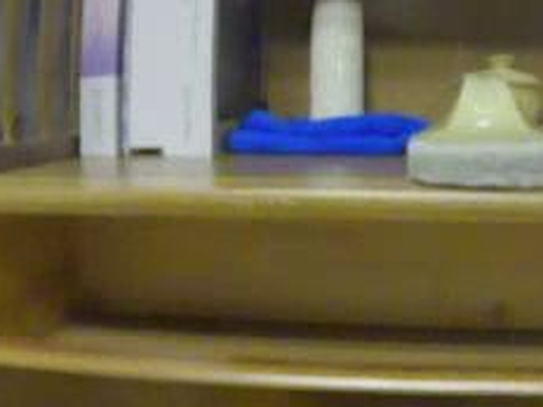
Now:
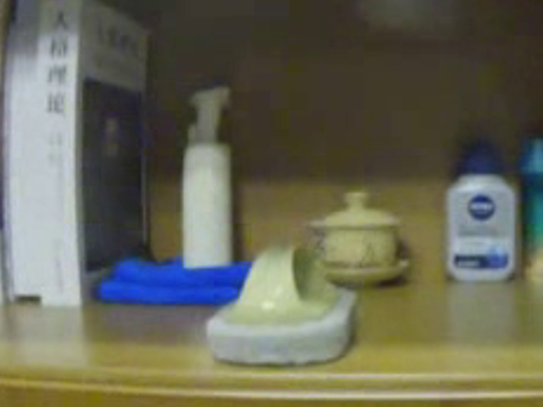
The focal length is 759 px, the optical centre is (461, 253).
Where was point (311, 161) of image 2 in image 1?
[444, 26]
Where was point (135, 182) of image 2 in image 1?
[256, 39]
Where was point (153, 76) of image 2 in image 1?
out of view
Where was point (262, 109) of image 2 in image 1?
out of view
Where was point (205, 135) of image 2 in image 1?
out of view
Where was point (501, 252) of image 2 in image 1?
out of view
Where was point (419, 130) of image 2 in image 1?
out of view
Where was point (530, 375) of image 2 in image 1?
out of view
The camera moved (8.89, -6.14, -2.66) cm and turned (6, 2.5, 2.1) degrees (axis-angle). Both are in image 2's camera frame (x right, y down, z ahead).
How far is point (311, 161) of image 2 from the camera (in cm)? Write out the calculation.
In image 1: (444, 26)
Lens distortion: too large to triangulate
Estimated depth ≈ 67.8 cm
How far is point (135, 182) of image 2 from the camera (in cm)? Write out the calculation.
In image 1: (256, 39)
Lens distortion: too large to triangulate
Estimated depth ≈ 64.2 cm
